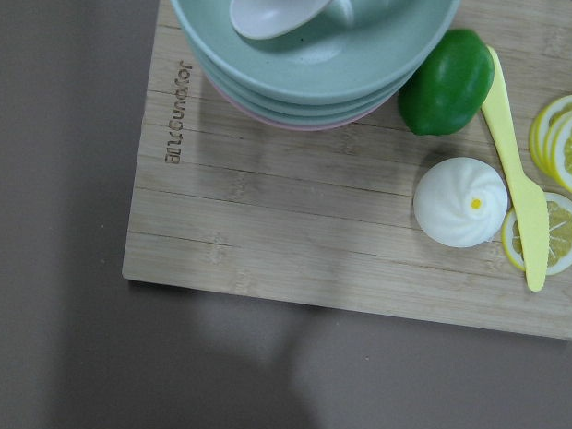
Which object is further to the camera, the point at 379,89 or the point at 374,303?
the point at 374,303

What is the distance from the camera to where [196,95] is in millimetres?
294

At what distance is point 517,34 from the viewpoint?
0.30 metres

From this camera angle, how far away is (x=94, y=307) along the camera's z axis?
0.31 meters

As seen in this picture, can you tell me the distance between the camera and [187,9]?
0.637 feet

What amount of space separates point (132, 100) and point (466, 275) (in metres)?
0.27

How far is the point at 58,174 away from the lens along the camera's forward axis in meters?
0.31

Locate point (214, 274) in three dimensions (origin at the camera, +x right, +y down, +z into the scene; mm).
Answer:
(-50, 42, 300)

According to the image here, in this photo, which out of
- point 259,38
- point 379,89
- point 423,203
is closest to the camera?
point 379,89

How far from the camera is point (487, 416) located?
318 mm

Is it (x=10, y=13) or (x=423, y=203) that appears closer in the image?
(x=423, y=203)

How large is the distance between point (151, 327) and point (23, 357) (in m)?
0.10

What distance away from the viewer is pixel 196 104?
0.29m

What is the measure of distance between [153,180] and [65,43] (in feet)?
0.39

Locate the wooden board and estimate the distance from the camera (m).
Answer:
[343, 243], 0.302 m

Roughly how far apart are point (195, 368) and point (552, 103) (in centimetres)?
31.9

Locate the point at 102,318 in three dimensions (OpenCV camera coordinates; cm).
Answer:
(-13.4, 7.6, 31.2)

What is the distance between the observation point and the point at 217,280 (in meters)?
0.30
